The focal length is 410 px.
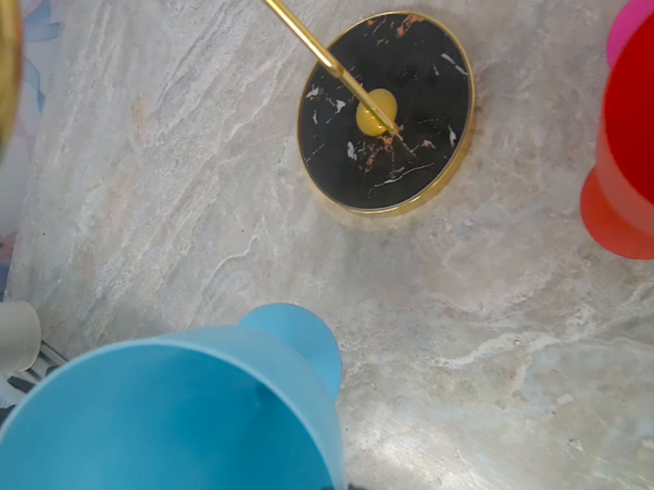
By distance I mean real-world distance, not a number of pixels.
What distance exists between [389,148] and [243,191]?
0.166m

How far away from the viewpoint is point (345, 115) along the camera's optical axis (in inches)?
14.21

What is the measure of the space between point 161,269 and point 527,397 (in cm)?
39.1

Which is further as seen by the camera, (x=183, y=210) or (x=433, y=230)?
(x=183, y=210)

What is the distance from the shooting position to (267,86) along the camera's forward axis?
0.428m

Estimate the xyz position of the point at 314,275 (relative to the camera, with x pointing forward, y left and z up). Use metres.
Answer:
(0.384, 0.011, -0.028)

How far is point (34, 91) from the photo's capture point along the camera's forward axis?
647 mm

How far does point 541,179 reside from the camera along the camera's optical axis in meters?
0.302

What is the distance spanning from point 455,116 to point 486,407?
21.0cm

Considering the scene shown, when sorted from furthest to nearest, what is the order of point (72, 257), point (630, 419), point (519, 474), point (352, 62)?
point (72, 257), point (352, 62), point (519, 474), point (630, 419)

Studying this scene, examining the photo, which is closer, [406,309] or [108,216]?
[406,309]

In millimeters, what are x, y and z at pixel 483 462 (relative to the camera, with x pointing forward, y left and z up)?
(300, -120, -156)

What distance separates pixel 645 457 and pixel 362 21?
37.2cm

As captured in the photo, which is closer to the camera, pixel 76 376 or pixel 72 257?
pixel 76 376

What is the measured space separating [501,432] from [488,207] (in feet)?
0.527

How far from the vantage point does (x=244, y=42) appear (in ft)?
1.471

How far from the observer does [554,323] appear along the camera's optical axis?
28.8 cm

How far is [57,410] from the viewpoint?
0.106m

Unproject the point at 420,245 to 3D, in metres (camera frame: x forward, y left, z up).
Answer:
(0.340, -0.077, -0.001)

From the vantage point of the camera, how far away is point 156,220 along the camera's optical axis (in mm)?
487

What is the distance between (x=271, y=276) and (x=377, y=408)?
0.505 ft

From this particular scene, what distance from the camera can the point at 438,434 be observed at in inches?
12.51

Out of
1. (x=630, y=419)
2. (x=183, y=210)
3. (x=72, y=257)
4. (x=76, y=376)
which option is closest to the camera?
(x=76, y=376)
